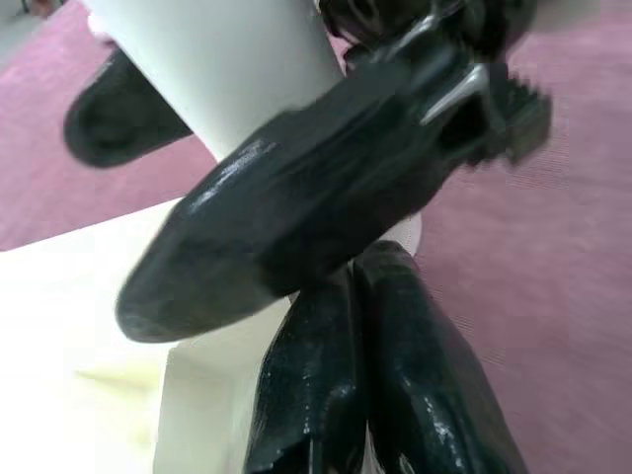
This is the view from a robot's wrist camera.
Q1. hey which is further back, the surface at (x=234, y=218) or the surface at (x=423, y=251)
A1. the surface at (x=423, y=251)

Q2. hey which is further back, the surface at (x=570, y=442) or the surface at (x=417, y=122)
A2. the surface at (x=570, y=442)

Q3. hey which is further back, the surface at (x=275, y=392) or the surface at (x=101, y=187)
A3. the surface at (x=101, y=187)

